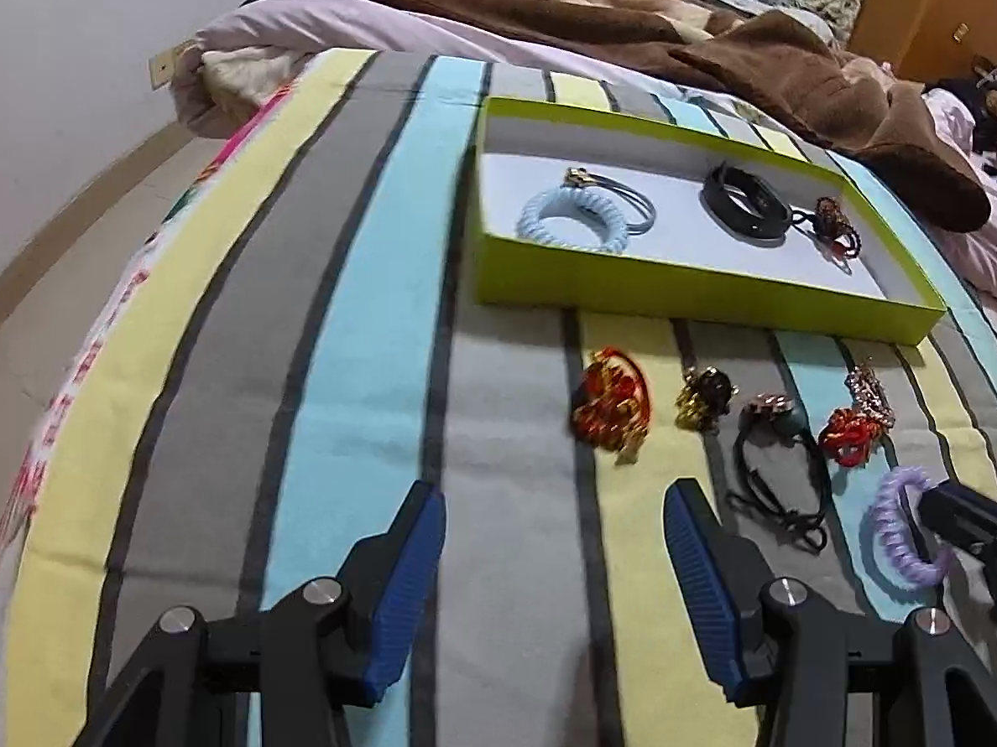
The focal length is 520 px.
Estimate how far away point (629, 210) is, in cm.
27.9
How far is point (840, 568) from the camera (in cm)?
16.1
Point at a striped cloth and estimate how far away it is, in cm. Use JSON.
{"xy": [305, 354], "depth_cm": 17.5}
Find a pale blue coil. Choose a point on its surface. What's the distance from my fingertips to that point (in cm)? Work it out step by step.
Where the fingertips would meet: at (549, 493), depth ~ 13.1 cm
Pale blue coil: at (585, 203), depth ~ 26.0 cm
Ahead = object depth - fingertip depth = 26.0 - 13.1 = 12.9 cm
Right of the fingertips ~ 1.8 cm
Down from the fingertips ~ -11.6 cm
Distance = sqrt(ahead**2 + right**2 + down**2) = sqrt(12.9**2 + 1.8**2 + (-11.6)**2) = 17.4 cm
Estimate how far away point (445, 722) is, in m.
0.110
